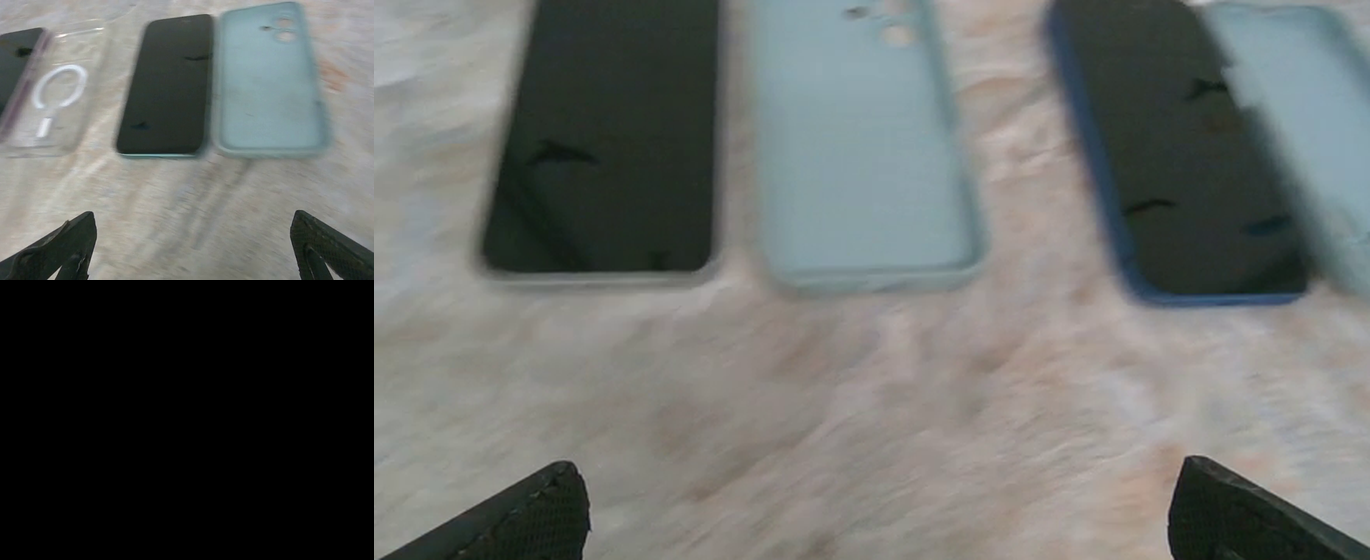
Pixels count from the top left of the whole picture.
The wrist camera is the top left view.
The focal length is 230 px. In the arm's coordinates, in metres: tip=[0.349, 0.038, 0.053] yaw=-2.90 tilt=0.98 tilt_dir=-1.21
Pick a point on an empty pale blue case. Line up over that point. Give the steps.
Empty pale blue case: at (268, 82)
Going straight down, the gripper lands at: (207, 236)
Gap right in the image ≈ 0.052 m
Gap up in the image ≈ 0.112 m
Image right, in the arm's axes = (cos(yaw), sin(yaw)) = (cos(-2.90), sin(-2.90)) = (-0.971, -0.239)
Image up, in the arm's axes = (-sin(yaw), cos(yaw)) = (0.239, -0.971)
Move = gap right × image right + gap up × image up = 0.052 × (-0.971, -0.239) + 0.112 × (0.239, -0.971) = (-0.024, -0.121) m
New position = tip + move = (0.349, 0.038) + (-0.024, -0.121) = (0.325, -0.083) m
Length of the move = √((-0.024)² + (-0.121)²) = 0.123 m
Lined up before moving (within 0.02 m)? 0.123 ≥ 0.02, so no
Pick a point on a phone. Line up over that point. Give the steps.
Phone: at (169, 85)
Going straight down, the gripper lands at: (207, 236)
Gap right in the image ≈ -0.026 m
Gap up in the image ≈ 0.113 m
Image right, in the arm's axes = (cos(yaw), sin(yaw)) = (cos(-2.90), sin(-2.90)) = (-0.971, -0.239)
Image up, in the arm's axes = (-sin(yaw), cos(yaw)) = (0.239, -0.971)
Move = gap right × image right + gap up × image up = -0.026 × (-0.971, -0.239) + 0.113 × (0.239, -0.971) = (0.052, -0.104) m
New position = tip + move = (0.349, 0.038) + (0.052, -0.104) = (0.401, -0.066) m
Length of the move = √(0.052² + (-0.104)²) = 0.116 m
Lined up before moving (within 0.02 m)? 0.116 ≥ 0.02, so no
